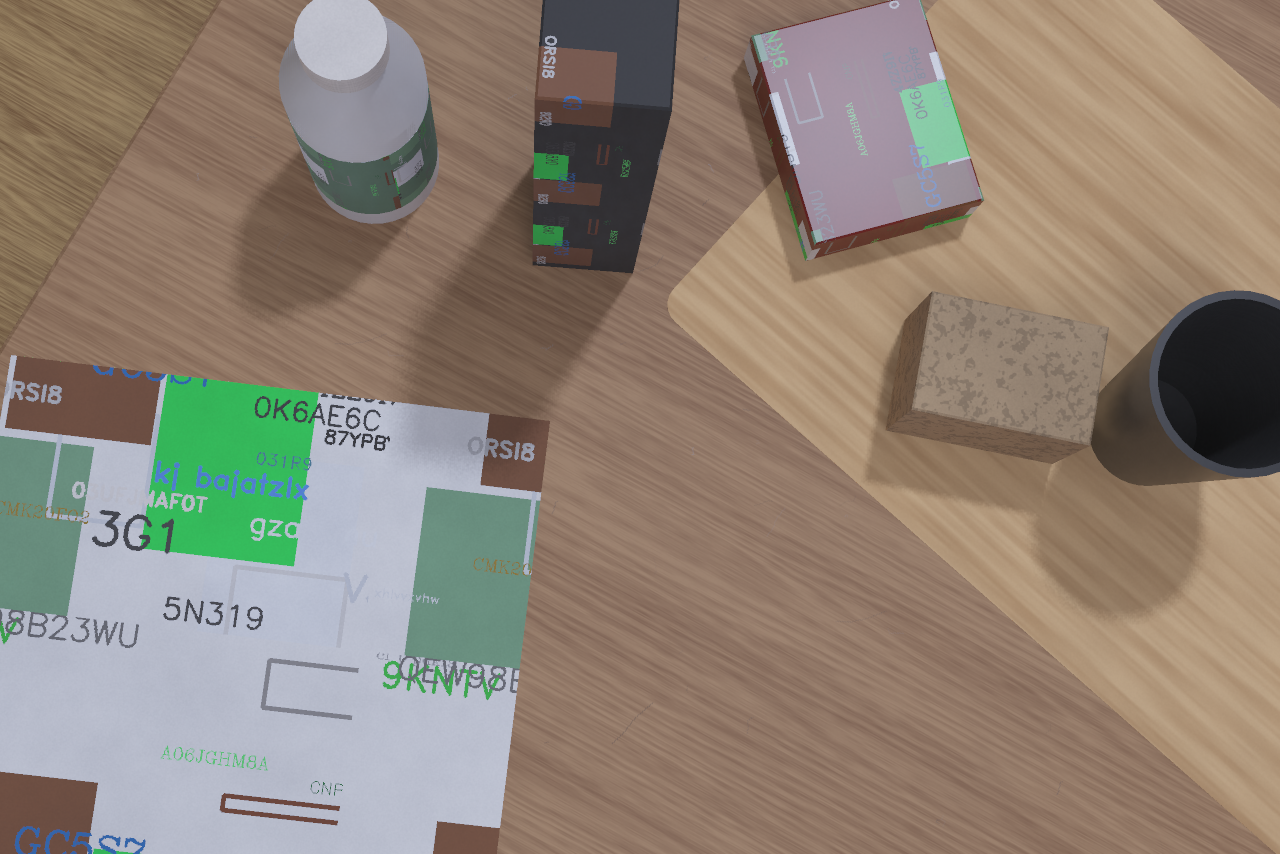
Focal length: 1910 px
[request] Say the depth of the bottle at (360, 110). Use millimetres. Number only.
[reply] 643
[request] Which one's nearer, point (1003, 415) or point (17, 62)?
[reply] point (1003, 415)
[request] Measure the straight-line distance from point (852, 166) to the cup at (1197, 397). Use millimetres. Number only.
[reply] 164
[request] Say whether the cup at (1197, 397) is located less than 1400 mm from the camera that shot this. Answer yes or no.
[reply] yes
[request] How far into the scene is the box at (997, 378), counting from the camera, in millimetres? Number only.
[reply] 707
